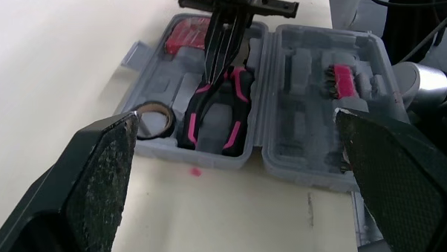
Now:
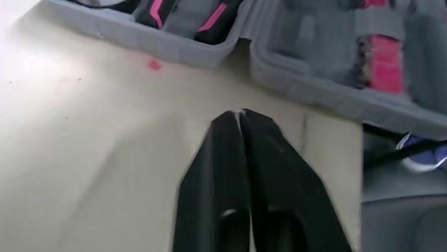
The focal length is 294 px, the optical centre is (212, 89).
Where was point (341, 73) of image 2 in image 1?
[330, 155]
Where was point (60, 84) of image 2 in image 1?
[135, 199]
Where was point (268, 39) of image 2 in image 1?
[273, 144]
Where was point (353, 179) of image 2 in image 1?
[350, 239]
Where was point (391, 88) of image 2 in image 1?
hidden
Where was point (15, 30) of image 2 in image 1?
hidden
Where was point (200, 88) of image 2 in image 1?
[231, 185]
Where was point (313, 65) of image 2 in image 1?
[308, 155]
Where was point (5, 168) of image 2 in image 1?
out of view
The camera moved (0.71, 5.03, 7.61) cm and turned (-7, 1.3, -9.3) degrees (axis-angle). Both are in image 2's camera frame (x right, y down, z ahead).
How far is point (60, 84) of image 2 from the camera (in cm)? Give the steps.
Same point in image 1: (135, 199)
Lens distortion: small
Corrected for the turn = (135, 199) rotated by (7, -1.3, 9.3) degrees = (117, 147)
Parallax in y = 147 − 84 = 63 px
Pixels from centre = 147 − 89 = 58 px
Depth = (focal length × move down − pixels from centre × move ahead) / parallax = (294 × 5.03 − 58 × 7.61) / 63 = (1478.82 − 441.38) / 63 = 1037.44 / 63 = 16.5 cm
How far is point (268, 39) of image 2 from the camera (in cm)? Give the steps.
Same point in image 1: (273, 144)
Lens distortion: small
Corrected for the turn = (273, 144) rotated by (7, -1.3, 9.3) degrees = (259, 116)
Parallax in y = 116 − 39 = 77 px
Pixels from centre = 116 − 89 = 27 px
Depth = (focal length × move down − pixels from centre × move ahead) / parallax = (294 × 5.03 − 27 × 7.61) / 77 = (1478.82 − 205.47) / 77 = 1273.35 / 77 = 16.5 cm
